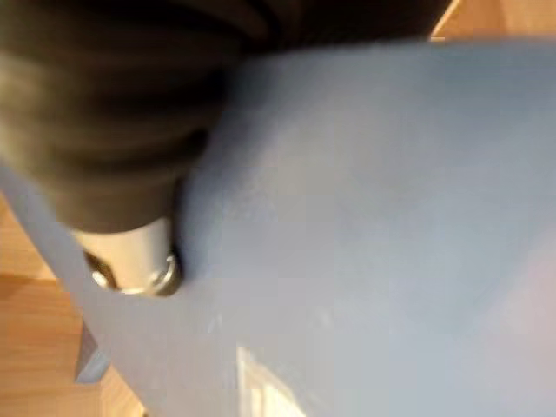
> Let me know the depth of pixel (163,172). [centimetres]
Approximately 6.4 centimetres.
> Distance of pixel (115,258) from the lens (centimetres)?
It's 8.0 centimetres away.
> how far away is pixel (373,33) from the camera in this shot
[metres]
Around 0.085 metres.
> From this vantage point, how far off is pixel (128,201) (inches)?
I'd estimate 2.7 inches.
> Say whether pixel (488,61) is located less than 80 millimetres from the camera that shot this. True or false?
true
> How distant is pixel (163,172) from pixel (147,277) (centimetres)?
approx 3.9 centimetres
